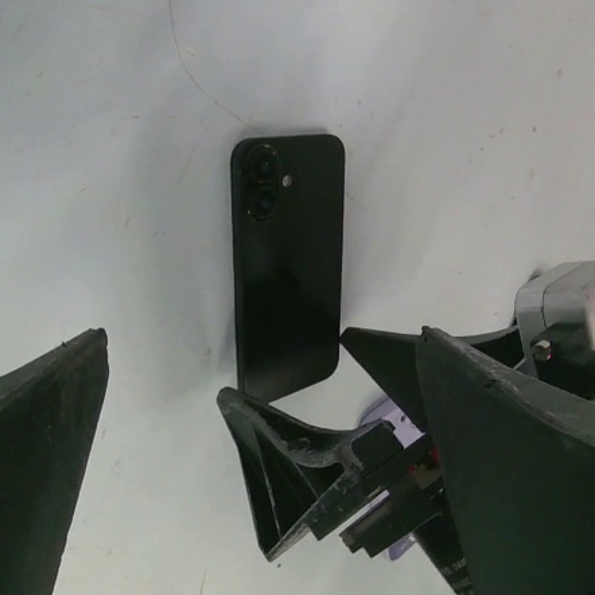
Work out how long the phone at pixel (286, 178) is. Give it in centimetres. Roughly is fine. 15
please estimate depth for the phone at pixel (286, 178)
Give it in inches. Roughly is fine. 11
